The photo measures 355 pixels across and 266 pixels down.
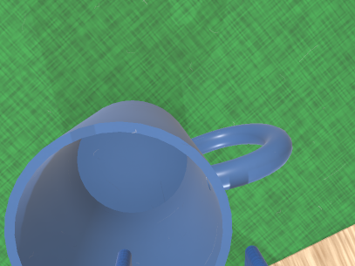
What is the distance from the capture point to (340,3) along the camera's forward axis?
0.596 feet

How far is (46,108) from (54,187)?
0.060 m

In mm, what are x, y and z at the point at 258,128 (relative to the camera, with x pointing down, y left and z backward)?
(-2, -36, -143)

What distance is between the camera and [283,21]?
0.591ft

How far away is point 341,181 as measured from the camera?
200mm

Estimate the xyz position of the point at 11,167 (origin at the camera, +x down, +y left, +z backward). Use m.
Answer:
(0.020, 0.097, -0.179)

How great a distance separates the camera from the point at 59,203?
13.8 centimetres

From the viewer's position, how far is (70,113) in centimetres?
17.7

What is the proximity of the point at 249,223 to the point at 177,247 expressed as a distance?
0.079 meters

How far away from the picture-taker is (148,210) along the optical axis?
7.35 inches

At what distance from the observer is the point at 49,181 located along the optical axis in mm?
125

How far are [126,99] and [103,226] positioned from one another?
7.0cm

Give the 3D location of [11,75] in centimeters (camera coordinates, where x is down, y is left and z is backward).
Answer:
(-3.2, 9.2, -17.0)

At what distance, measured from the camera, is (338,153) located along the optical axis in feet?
0.646

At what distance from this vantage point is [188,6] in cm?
17.4
